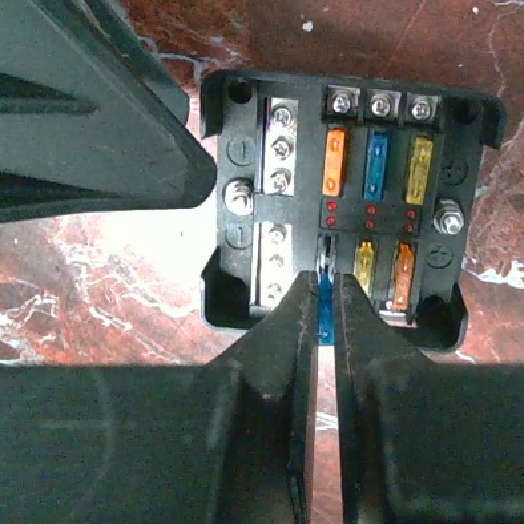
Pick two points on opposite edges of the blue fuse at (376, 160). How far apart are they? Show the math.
True size ~ 2.1 cm
Edges: (372, 200), (379, 131)
Size in pixels = sqrt((379 - 372)**2 + (200 - 131)**2) = 69 px
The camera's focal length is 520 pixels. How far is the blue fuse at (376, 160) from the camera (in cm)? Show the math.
Depth = focal length * true size / size in pixels = 520 * 2.1 / 69 = 15.8 cm
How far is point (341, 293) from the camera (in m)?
0.12
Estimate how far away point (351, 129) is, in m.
0.16
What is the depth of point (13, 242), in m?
0.20
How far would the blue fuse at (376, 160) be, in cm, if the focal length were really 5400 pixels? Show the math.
Depth = focal length * true size / size in pixels = 5400 * 2.1 / 69 = 164.3 cm
